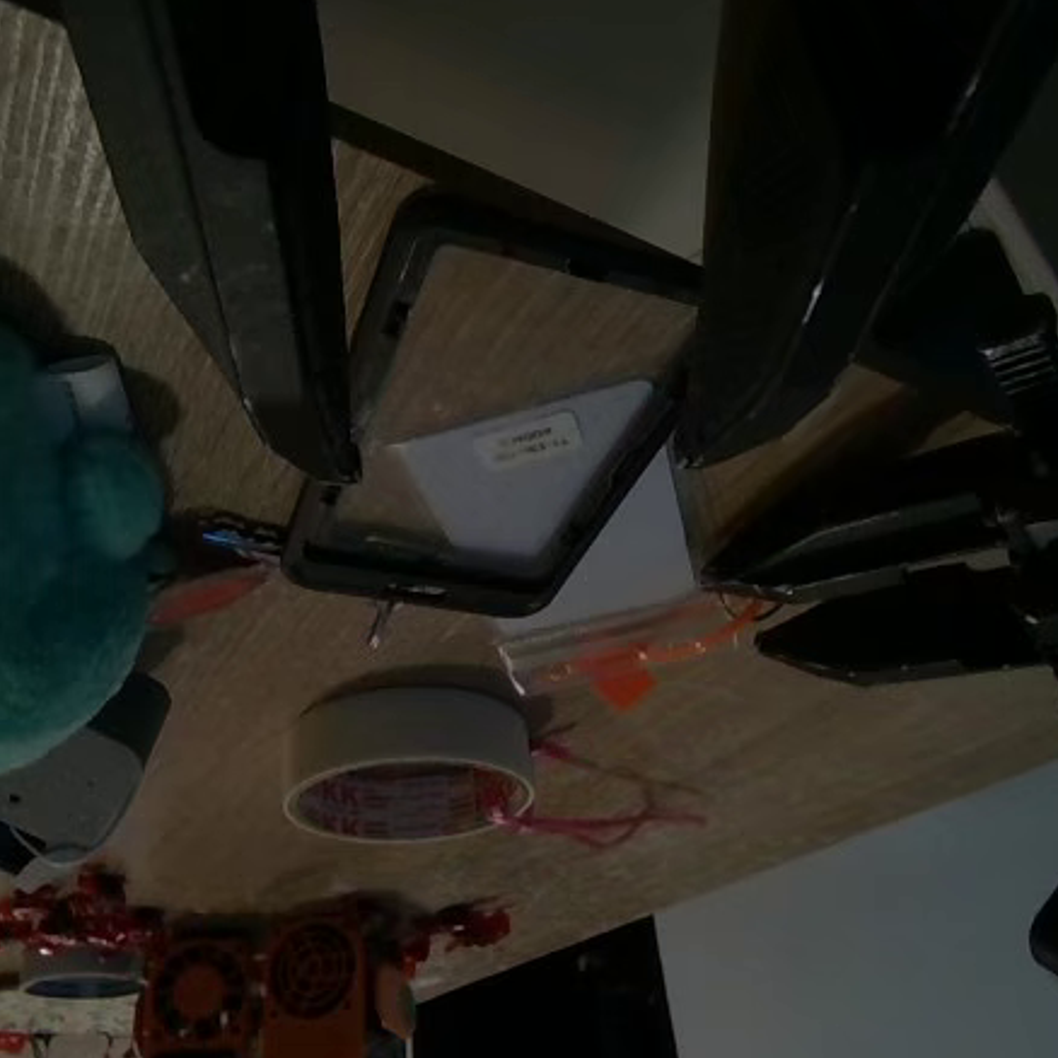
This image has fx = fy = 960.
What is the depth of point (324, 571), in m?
0.25
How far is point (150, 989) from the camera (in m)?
0.54
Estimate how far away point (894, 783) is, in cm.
46.9
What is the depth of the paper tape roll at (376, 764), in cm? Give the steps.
Physical size ≈ 8.9 cm
Endpoints: (288, 764), (532, 764)
Apparent size = 532 - 288 = 244 px
Distance = focal length · physical size / apparent size = 960 · 8.9 / 244 = 35.0 cm
